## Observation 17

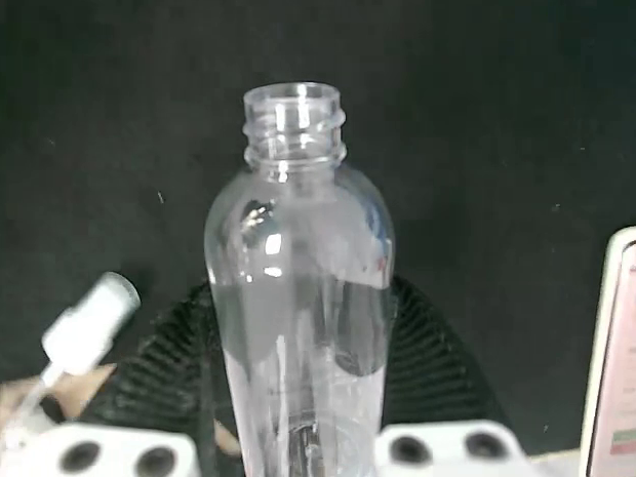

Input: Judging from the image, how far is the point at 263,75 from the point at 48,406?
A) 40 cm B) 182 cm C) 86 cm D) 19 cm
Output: D)
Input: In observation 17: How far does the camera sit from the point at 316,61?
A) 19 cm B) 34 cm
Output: A)
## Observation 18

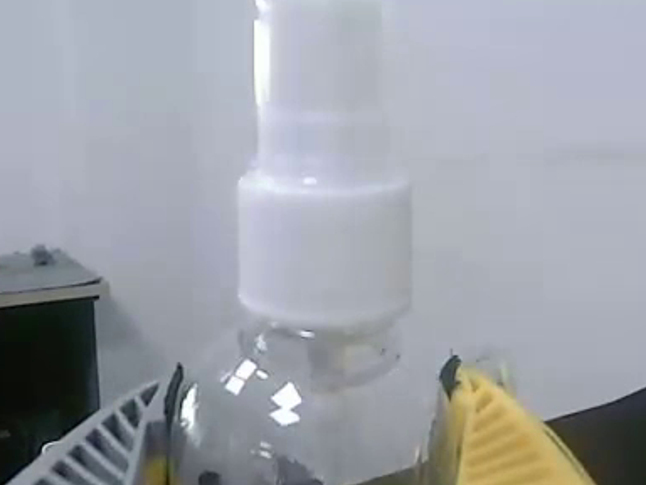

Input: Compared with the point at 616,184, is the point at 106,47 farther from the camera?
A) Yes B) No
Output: A)
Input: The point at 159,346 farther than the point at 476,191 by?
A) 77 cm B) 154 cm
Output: A)
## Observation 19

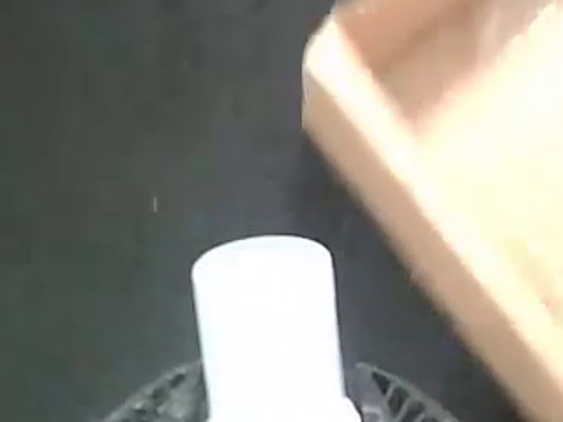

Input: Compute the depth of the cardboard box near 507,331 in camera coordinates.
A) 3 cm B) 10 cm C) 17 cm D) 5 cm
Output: C)
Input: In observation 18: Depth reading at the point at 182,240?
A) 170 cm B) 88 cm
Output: A)
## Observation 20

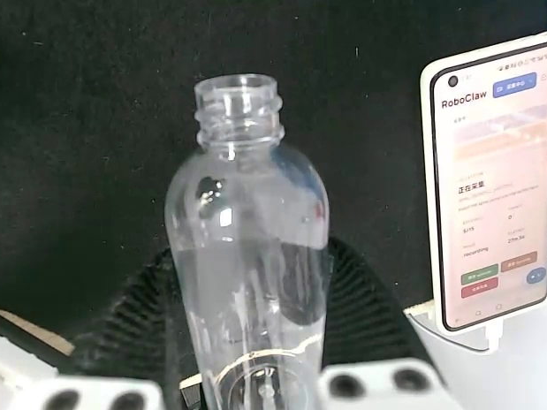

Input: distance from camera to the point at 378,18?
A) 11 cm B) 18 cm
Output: B)
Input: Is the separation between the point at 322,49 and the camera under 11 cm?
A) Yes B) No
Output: B)
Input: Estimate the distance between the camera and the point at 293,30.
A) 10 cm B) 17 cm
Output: B)
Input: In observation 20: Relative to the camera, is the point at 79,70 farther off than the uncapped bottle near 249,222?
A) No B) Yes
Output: B)
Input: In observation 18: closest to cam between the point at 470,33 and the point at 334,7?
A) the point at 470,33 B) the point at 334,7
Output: B)
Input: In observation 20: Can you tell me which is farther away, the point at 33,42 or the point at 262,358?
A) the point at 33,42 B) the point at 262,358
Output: A)
